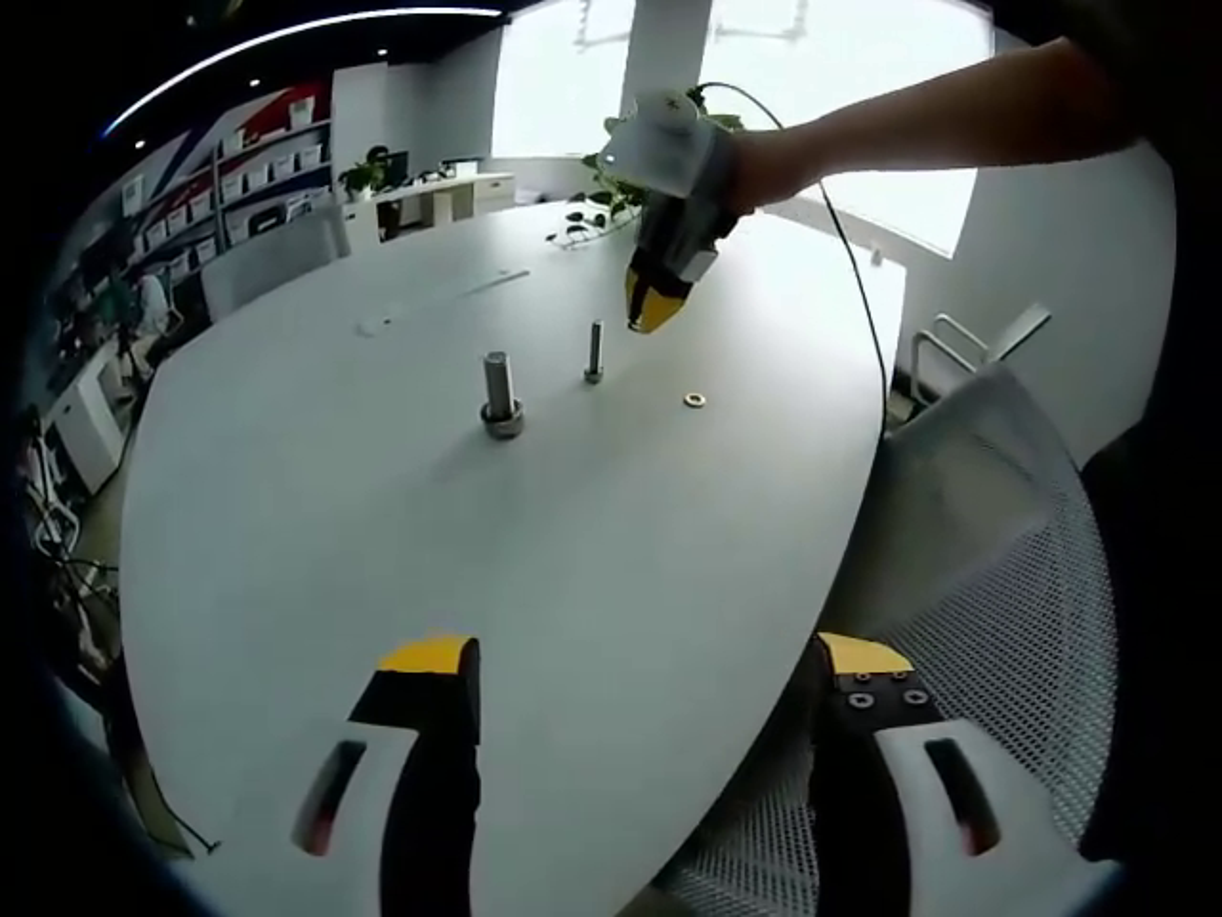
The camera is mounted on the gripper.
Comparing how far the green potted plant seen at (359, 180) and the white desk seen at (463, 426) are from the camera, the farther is the green potted plant.
